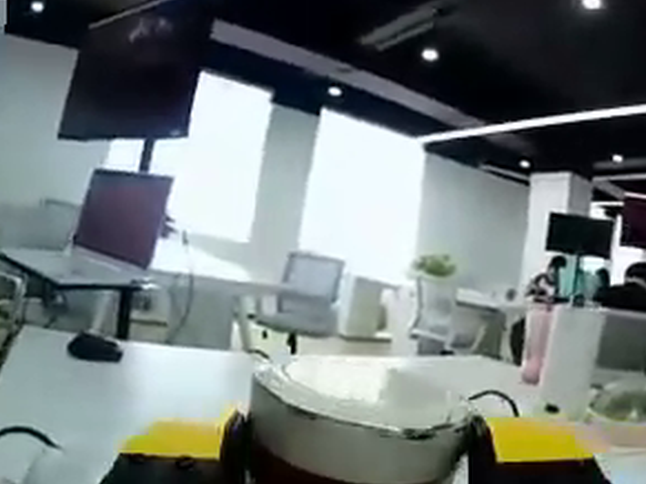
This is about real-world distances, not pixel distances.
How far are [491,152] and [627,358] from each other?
14.841 feet

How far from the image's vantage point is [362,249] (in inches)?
219.34

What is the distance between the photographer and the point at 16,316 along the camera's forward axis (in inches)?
69.36

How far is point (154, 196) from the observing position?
40.50 inches

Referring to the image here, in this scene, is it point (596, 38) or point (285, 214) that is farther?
point (285, 214)

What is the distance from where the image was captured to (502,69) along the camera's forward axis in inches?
157.17

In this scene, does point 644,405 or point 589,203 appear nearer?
point 644,405

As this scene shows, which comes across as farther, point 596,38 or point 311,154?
point 311,154

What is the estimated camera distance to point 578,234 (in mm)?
3750

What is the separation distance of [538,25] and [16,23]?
16.136 feet

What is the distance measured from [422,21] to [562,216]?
6.894 ft

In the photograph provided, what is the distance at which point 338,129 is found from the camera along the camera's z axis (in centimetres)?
545.2

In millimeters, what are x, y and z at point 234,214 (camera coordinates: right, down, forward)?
(-920, -282, 4801)

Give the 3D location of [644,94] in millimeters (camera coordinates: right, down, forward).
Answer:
(3029, -1351, 3502)

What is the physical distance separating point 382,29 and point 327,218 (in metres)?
2.282

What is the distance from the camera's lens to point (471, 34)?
3.508 meters

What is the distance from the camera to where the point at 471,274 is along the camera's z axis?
5.840m

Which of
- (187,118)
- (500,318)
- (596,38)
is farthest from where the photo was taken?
(500,318)

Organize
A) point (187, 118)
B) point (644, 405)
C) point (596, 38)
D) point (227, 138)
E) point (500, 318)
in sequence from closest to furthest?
1. point (644, 405)
2. point (187, 118)
3. point (596, 38)
4. point (500, 318)
5. point (227, 138)

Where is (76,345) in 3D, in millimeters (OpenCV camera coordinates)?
(-412, 178, 694)

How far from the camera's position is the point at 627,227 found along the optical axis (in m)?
2.637

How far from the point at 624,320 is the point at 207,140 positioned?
4.082 metres

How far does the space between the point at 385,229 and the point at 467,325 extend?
232.7cm
